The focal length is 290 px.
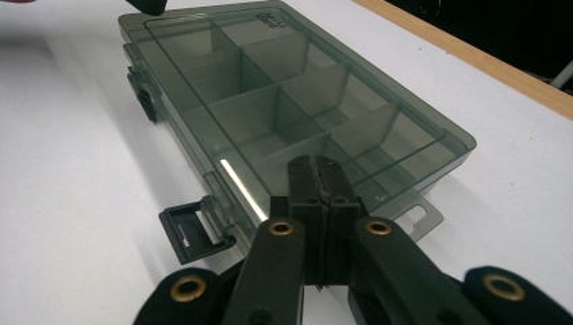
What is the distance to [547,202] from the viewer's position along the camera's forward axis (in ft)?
0.65

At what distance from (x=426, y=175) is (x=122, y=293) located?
15.5cm

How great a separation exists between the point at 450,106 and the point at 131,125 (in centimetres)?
26.0

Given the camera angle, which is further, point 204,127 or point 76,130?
point 76,130

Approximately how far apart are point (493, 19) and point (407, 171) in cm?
171.2

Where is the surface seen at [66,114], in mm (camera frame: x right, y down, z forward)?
(-153, -33, 203)

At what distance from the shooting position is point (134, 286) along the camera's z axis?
0.451 feet

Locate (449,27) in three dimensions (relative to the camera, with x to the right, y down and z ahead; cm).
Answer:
(93.3, -76.8, 166.6)

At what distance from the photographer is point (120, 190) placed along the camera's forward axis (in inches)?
6.68

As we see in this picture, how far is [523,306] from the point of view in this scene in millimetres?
50

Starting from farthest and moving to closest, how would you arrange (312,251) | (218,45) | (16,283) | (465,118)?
(465,118) > (218,45) > (16,283) > (312,251)

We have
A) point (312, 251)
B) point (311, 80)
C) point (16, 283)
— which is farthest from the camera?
point (311, 80)

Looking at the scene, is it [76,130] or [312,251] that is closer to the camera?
[312,251]

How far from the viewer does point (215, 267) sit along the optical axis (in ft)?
0.45

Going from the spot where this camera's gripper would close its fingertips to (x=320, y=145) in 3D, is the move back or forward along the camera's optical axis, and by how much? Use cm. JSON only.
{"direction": "forward", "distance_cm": 4.2}

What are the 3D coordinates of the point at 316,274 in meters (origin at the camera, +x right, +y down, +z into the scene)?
(0.009, 0.031, 0.081)

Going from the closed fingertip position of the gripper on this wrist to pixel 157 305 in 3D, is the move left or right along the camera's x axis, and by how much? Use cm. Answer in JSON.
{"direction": "left", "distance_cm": 3.2}

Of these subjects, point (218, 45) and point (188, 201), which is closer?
point (188, 201)

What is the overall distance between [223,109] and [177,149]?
0.05m

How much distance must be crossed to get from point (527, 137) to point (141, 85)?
0.981 ft

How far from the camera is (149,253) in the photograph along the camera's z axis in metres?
0.15

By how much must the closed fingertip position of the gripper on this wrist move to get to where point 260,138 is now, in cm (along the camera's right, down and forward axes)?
(-2.7, -2.3, 9.1)

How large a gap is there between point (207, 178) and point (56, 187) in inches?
3.99

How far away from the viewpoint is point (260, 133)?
20.1 cm

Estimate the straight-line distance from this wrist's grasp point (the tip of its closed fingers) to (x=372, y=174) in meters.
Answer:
0.04

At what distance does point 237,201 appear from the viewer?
121 mm

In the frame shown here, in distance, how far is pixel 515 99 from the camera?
10.89 inches
